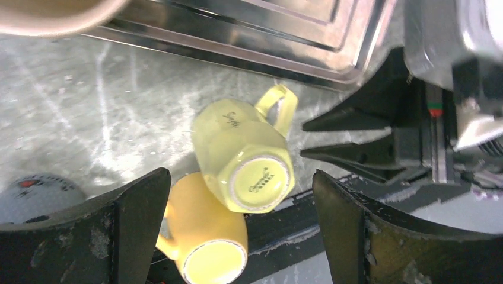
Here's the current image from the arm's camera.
**Question:** right of the claw: the metal tray at pixel 304,41?
**Answer:** yes

**Question:** Fingertips to the yellow mug at pixel 204,245, what's the distance in centimeters?
**Answer:** 9.5 cm

**Question:** fingertips to the metal tray at pixel 304,41, forward component along the gripper's axis only in centimeters?
**Answer:** 18.0 cm

